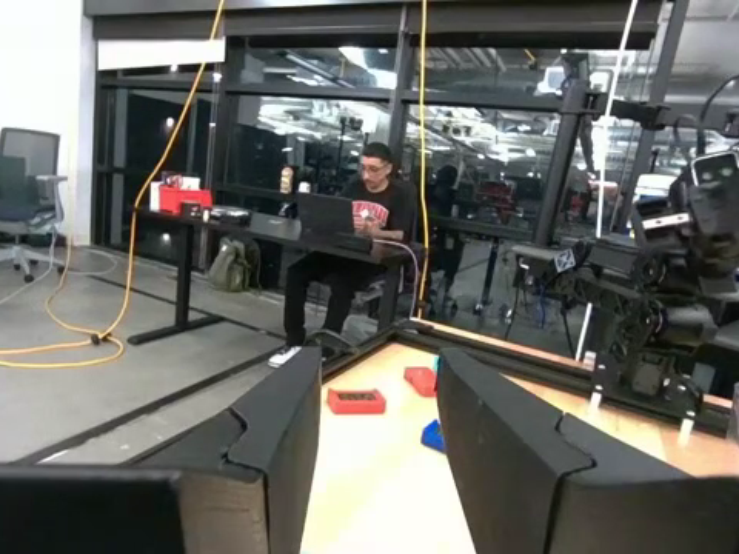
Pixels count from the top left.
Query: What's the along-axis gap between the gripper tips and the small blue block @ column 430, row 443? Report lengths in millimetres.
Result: 331 millimetres
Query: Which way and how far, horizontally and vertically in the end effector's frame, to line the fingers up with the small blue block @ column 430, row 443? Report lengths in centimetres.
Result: right 9.1 centimetres and down 27.8 centimetres
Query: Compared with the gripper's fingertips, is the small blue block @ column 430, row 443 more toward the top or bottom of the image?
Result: bottom
